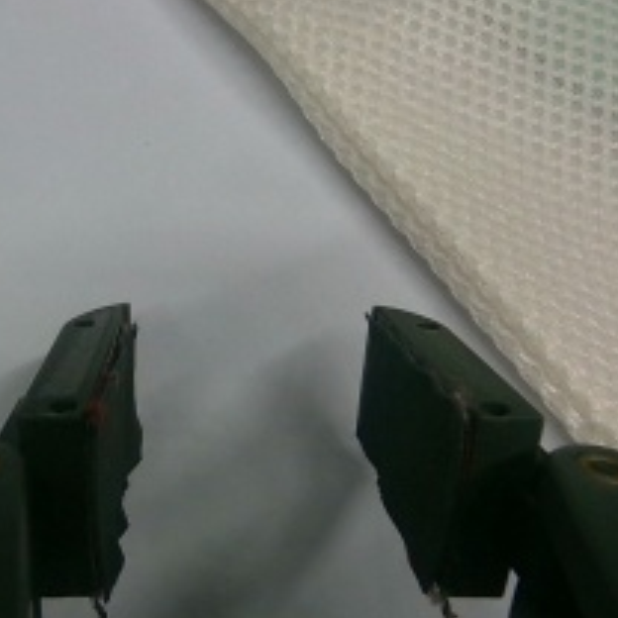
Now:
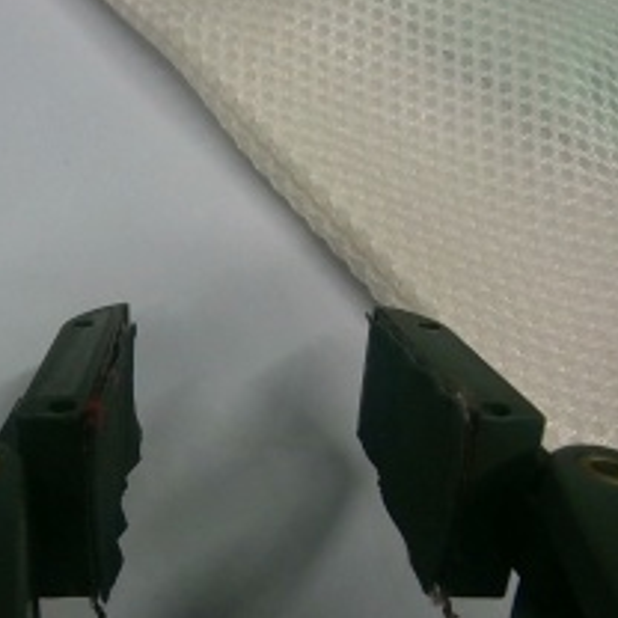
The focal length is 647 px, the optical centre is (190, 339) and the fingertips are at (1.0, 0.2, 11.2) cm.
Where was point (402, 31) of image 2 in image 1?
[494, 31]
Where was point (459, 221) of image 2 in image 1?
[543, 225]
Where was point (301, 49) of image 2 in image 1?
[391, 43]
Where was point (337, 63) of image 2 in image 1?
[426, 60]
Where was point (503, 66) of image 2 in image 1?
[596, 72]
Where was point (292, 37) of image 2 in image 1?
[383, 30]
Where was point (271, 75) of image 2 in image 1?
[360, 68]
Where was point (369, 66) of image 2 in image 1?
[459, 65]
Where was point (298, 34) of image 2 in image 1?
[389, 28]
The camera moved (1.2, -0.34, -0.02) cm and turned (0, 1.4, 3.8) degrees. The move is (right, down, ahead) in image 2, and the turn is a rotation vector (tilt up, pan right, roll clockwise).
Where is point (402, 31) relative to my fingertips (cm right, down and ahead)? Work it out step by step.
Match in image 1: (494, 31)
Lens distortion: small
With the camera's turn undone = (494, 31) rotated by (0, -1.4, -3.8) degrees = (454, 16)
Disparity in x = 454 - 402 = 52 px
Pixels from centre = 454 - 190 = 264 px
Depth = (focal length · move right - pixels from centre · move ahead) / disparity = (647 · 1.2 - 264 · (-0.02)) / 52 = (776.4 - (-5.28)) / 52 = 781.68 / 52 = 15.0 cm
Right of the camera = (x - centre x) · depth / focal length = (402 - 190) · 15.0 / 647 = 4.9 cm
Down from the camera = (y - centre y) · depth / focal length = (31 - 339) · 15.0 / 647 = -7.1 cm
Offset = (right, down, depth) - fingertips = (4.9, -7.1, 15.0) - (1.0, 0.2, 11.2) = (3.9, -7.3, 3.8) cm
Between the fingers? no
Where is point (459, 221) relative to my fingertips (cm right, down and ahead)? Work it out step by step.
Match in image 1: (543, 225)
Lens distortion: small
With the camera's turn undone = (543, 225) rotated by (0, -1.4, -3.8) degrees = (515, 204)
Disparity in x = 515 - 459 = 56 px
Pixels from centre = 515 - 190 = 325 px
Depth = (focal length · move right - pixels from centre · move ahead) / disparity = (647 · 1.2 - 325 · (-0.02)) / 56 = (776.4 - (-6.5)) / 56 = 782.9 / 56 = 14.0 cm
Right of the camera = (x - centre x) · depth / focal length = (459 - 190) · 14.0 / 647 = 5.8 cm
Down from the camera = (y - centre y) · depth / focal length = (221 - 339) · 14.0 / 647 = -2.6 cm
Offset = (right, down, depth) - fingertips = (5.8, -2.6, 14.0) - (1.0, 0.2, 11.2) = (4.8, -2.8, 2.8) cm
Between the fingers? no
